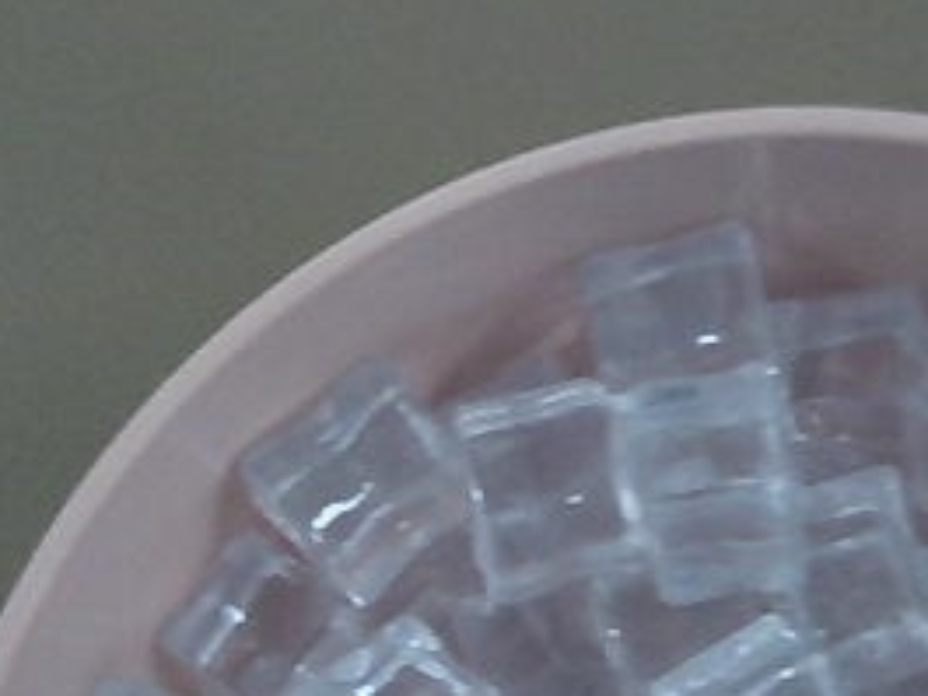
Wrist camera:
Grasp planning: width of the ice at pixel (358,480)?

About 25 mm

